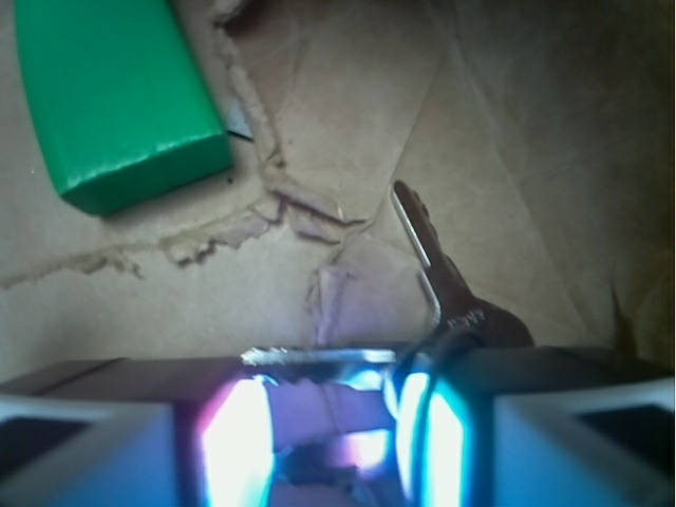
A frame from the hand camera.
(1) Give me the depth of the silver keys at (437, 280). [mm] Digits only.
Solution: 74
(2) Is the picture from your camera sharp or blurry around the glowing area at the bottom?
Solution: Blurry
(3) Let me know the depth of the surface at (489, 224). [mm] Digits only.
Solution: 78
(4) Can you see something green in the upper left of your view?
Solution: Yes, there is.
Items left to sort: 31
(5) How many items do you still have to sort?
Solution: I still have 31 items to sort.
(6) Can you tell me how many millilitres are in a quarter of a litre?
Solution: There are 250 millilitres in a quarter of a litre.
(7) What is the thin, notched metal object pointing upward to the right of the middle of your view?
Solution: It is a key.
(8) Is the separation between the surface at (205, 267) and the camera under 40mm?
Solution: no
